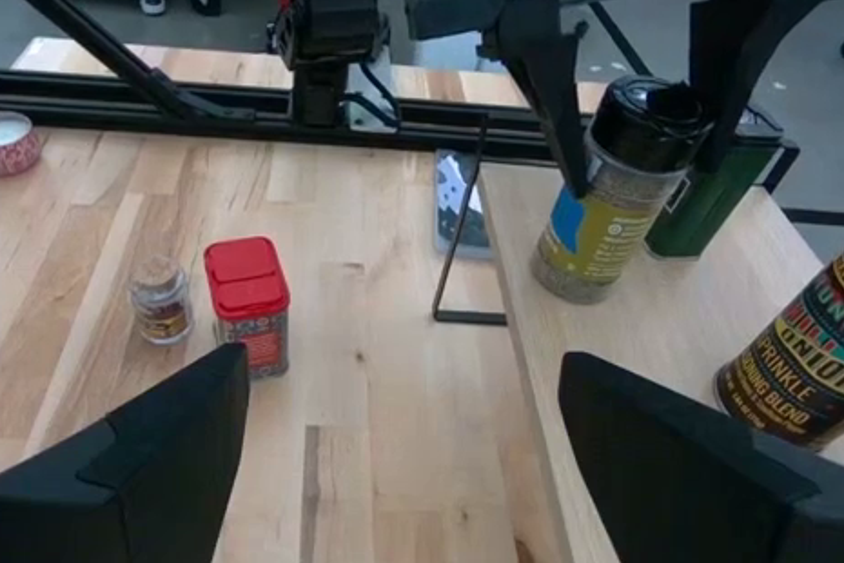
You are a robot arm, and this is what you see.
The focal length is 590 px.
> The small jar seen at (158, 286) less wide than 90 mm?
yes
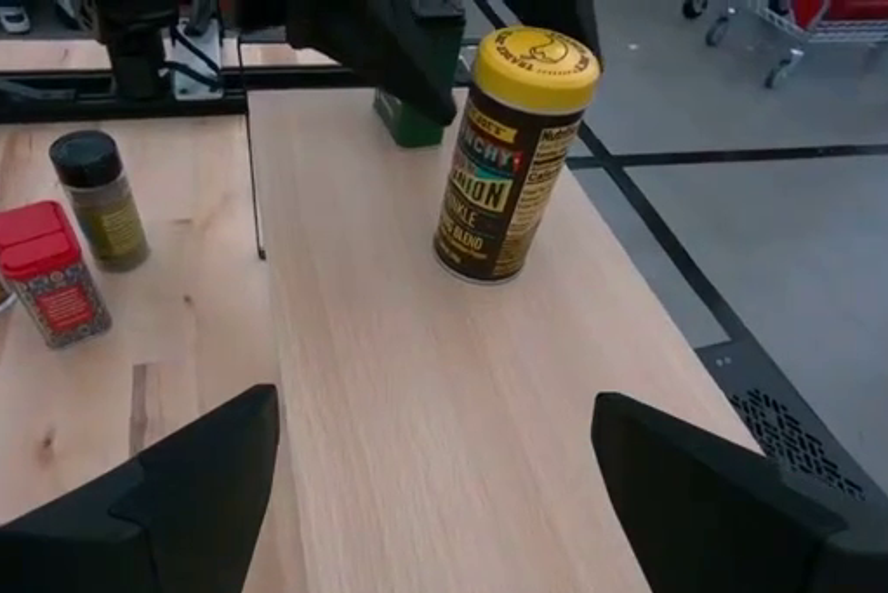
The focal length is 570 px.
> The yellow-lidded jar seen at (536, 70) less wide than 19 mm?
no
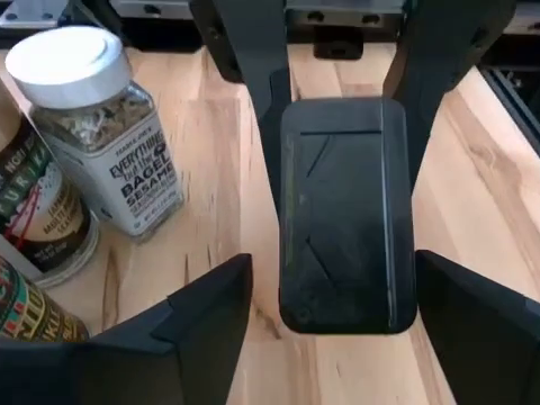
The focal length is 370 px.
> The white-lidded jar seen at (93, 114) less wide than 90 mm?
yes
